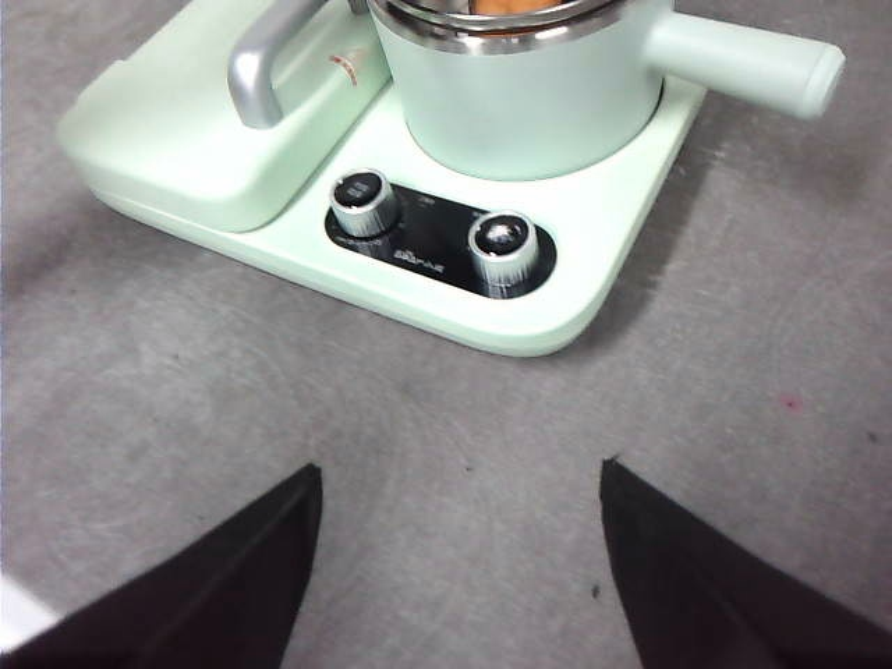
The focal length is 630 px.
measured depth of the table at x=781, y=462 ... 11.7 in
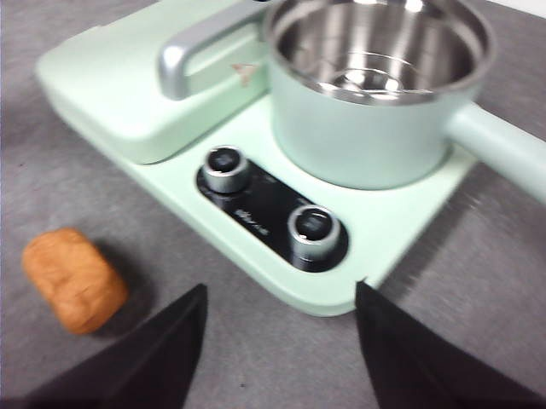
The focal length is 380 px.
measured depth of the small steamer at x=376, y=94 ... 8.9 in
